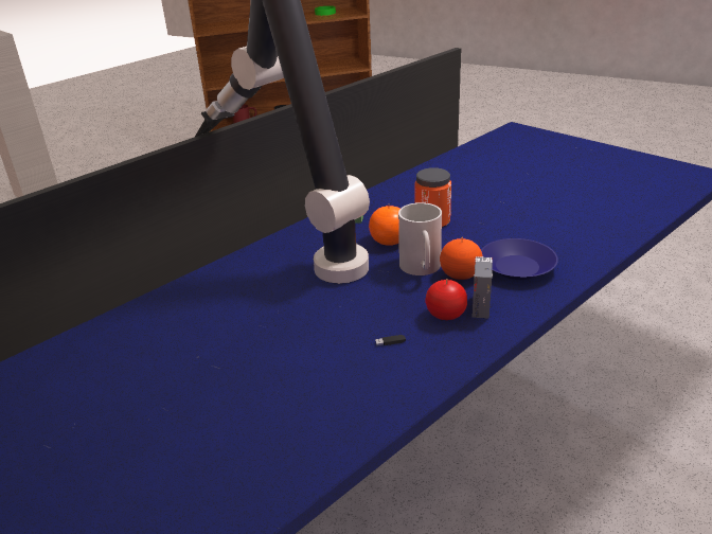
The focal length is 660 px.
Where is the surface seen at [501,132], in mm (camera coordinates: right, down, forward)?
(407, -375, 1881)

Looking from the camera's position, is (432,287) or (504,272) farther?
(504,272)

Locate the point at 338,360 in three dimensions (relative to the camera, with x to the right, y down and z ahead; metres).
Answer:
(-0.028, 0.150, 1.064)

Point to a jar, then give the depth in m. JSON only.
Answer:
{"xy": [434, 190], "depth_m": 1.371}

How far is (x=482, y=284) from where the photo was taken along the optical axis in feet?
3.64

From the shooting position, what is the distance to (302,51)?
3.634 feet

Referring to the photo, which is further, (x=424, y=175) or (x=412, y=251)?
(x=424, y=175)

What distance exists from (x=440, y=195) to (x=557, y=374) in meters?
0.80

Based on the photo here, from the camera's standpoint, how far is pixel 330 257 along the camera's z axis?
4.125 feet

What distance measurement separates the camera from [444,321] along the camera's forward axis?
3.745 feet

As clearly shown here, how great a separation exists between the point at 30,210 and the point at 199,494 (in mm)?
705

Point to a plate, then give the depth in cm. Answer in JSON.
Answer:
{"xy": [520, 257], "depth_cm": 129.9}

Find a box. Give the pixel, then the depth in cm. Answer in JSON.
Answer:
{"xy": [482, 287], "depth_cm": 111.2}

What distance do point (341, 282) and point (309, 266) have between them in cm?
9.7

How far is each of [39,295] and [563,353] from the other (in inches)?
56.45

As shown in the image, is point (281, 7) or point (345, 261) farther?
point (345, 261)

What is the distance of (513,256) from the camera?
130.3cm

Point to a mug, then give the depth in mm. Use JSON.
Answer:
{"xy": [420, 238], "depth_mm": 1228}

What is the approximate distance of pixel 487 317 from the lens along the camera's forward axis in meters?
1.14

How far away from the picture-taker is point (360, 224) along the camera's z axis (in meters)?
1.46

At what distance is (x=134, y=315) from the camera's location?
1.20m
